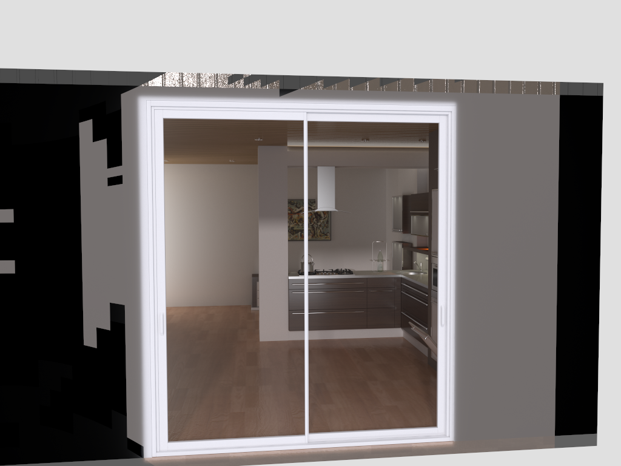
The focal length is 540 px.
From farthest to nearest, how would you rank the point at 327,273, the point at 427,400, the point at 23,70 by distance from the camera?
the point at 327,273 > the point at 427,400 > the point at 23,70

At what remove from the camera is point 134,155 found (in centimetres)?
385

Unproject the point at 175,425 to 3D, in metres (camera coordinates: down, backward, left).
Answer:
(1.62, -4.53, 1.14)

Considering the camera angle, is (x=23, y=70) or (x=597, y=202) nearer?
(x=23, y=70)

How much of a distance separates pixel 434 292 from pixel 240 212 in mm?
5117

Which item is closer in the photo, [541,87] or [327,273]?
[541,87]

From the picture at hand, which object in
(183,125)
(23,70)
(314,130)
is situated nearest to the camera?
(23,70)

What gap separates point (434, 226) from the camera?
240 inches

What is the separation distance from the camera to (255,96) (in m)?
3.93

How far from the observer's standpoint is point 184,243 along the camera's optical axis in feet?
33.4

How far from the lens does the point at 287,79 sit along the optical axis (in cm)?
395

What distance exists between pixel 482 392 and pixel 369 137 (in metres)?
3.43

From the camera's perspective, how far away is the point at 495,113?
4138 mm

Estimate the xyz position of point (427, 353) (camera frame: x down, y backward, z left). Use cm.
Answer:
(149, -664, -144)

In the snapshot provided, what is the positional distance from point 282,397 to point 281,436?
3.72ft

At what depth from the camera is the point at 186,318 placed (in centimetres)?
906

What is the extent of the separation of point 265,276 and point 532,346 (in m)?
3.99

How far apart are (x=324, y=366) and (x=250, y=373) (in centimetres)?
87

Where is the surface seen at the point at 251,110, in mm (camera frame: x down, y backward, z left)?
(-899, -3954, 430)

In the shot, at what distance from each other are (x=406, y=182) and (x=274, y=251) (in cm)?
263

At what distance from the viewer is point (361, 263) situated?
34.7 feet

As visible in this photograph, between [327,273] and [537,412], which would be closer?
[537,412]

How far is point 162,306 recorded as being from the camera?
3.94 m
